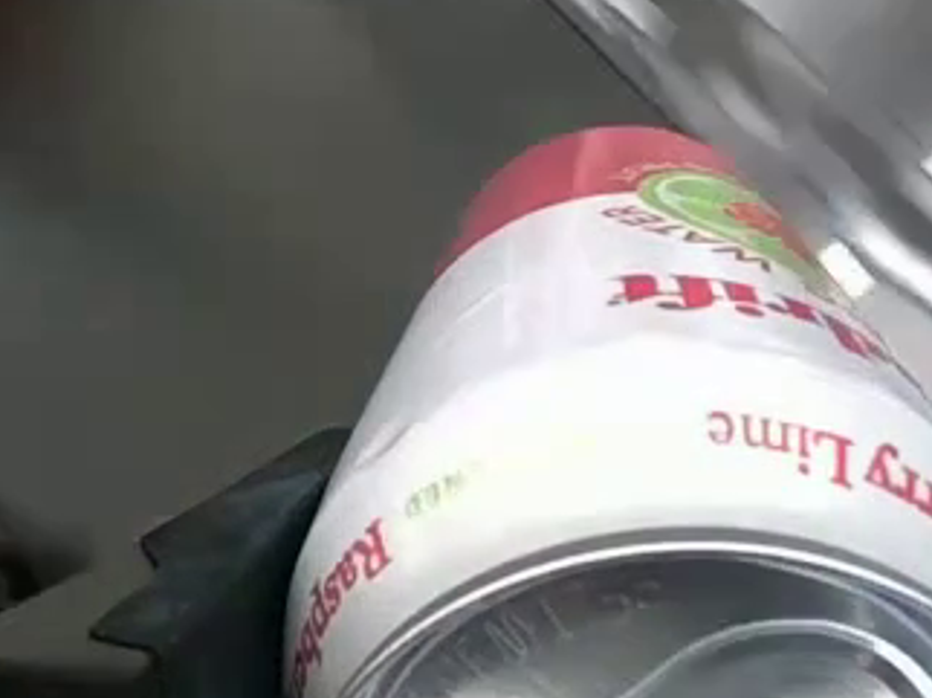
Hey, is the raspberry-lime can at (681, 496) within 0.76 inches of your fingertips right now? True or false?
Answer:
False
